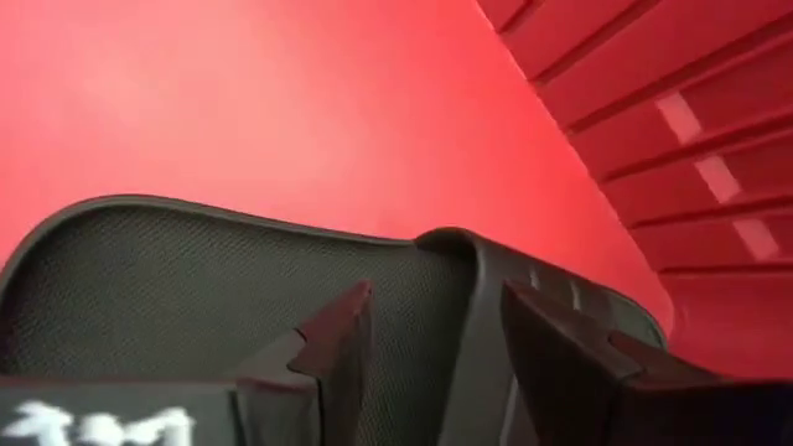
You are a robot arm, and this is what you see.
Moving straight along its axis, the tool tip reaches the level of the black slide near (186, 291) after 3.1 centimeters.
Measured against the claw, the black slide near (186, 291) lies left.
